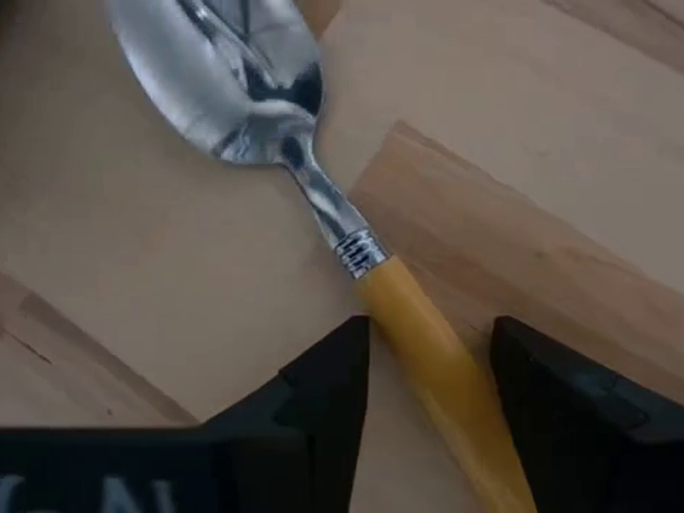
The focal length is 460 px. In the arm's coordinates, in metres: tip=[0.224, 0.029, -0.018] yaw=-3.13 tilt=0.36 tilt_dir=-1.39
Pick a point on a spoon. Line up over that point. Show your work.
Spoon: pixel (321, 214)
Going straight down, the gripper lands at: (437, 341)
Gap right in the picture: about -0.027 m
Gap up in the picture: about 0.030 m
Picture right, in the arm's axes = (cos(yaw), sin(yaw)) = (cos(-3.13), sin(-3.13)) = (-1.000, -0.012)
Picture up, in the arm's axes = (-sin(yaw), cos(yaw)) = (0.012, -1.000)
Move = gap right * picture right + gap up * picture up = -0.027 * (-1.000, -0.012) + 0.030 * (0.012, -1.000) = (0.027, -0.030) m
New position = tip + move = (0.224, 0.029) + (0.027, -0.030) = (0.251, -0.001) m
Length of the move = sqrt(0.027^2 + (-0.030)^2) = 0.040 m
Already lined up (within 0.02 m)? 0.040 >= 0.02, so no
